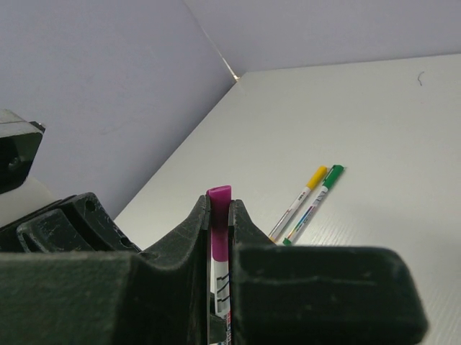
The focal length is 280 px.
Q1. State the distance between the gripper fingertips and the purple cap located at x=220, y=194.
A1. 13 millimetres

